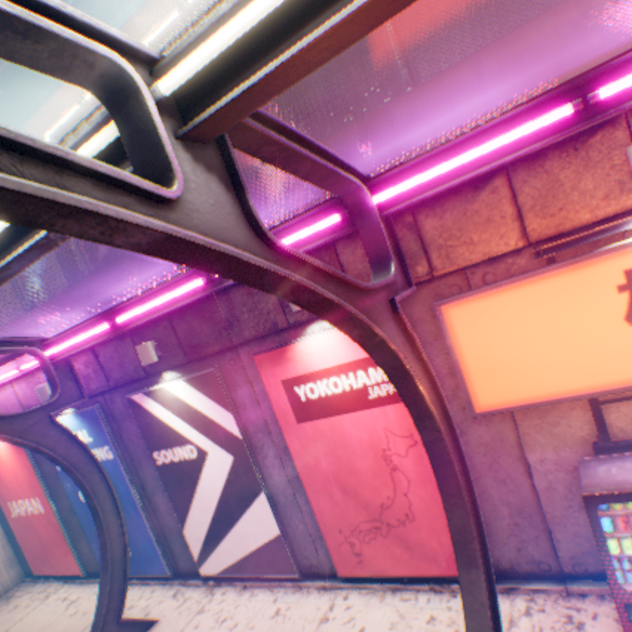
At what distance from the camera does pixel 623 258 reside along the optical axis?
545cm

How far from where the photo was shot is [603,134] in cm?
555

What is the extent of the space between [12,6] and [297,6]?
1.36 meters

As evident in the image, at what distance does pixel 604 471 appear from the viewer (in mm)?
5644

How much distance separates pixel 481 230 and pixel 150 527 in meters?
9.35

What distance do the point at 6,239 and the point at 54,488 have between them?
10427 mm

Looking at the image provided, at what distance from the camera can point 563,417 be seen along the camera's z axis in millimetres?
6296

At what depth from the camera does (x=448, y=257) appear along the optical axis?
647 cm

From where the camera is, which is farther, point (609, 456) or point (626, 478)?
point (609, 456)

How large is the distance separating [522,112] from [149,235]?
13.4ft

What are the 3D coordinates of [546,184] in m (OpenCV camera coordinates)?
(2.65, -1.48, 5.85)

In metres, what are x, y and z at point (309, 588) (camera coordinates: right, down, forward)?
(-0.14, 5.22, 8.59)

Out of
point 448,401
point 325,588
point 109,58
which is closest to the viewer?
point 109,58

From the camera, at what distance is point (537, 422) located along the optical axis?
644cm

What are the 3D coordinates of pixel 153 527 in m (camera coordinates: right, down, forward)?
(-3.82, 4.97, 10.46)

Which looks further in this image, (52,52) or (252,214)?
(252,214)

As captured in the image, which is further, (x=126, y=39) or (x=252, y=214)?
(x=252, y=214)

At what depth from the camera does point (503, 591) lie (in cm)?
692

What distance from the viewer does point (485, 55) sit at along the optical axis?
19.5ft

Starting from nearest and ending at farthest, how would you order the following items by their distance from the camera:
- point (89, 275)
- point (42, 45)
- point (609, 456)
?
point (42, 45) → point (609, 456) → point (89, 275)

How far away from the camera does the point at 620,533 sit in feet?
17.6

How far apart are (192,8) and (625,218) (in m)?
13.3

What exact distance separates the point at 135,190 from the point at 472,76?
195 inches
